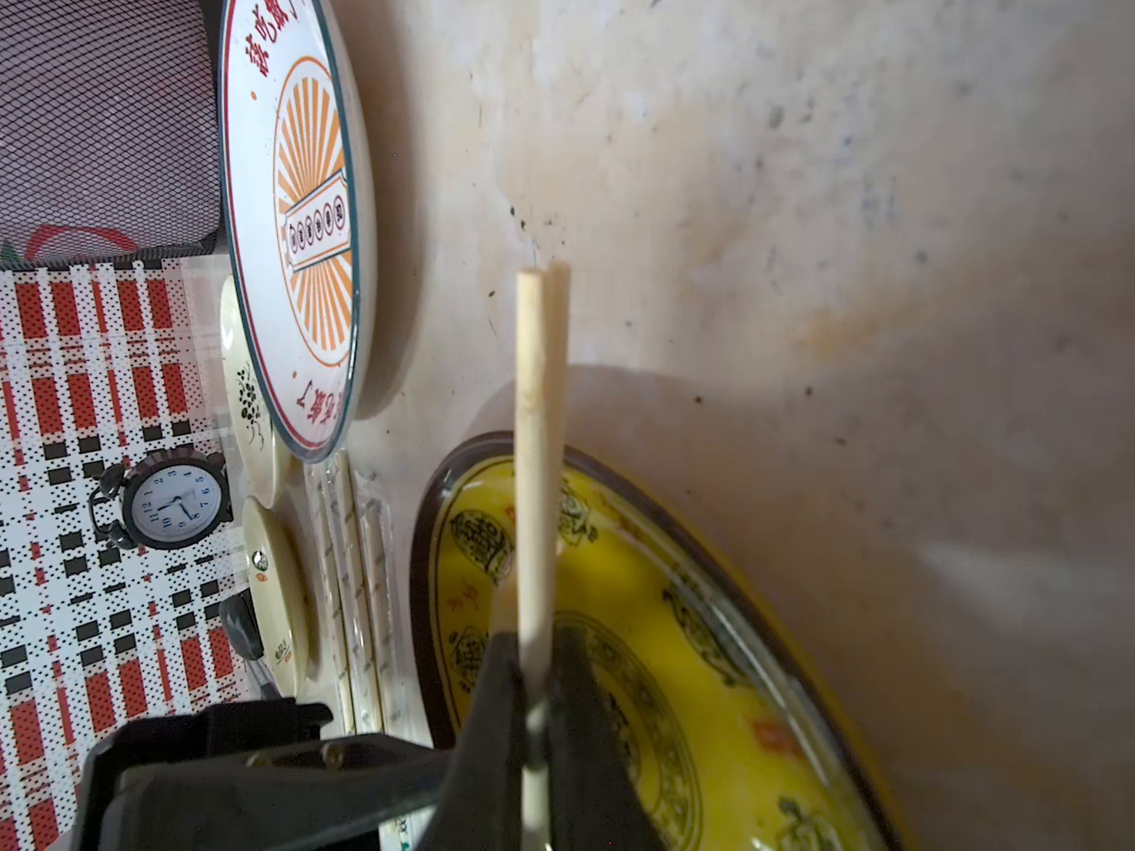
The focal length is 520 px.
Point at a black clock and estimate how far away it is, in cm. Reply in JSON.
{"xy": [168, 490], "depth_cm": 61.3}
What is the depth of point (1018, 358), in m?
0.065
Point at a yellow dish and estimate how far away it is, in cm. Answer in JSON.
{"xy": [743, 769], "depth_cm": 9.8}
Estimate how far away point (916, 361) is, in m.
0.073
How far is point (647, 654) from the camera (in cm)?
11.3
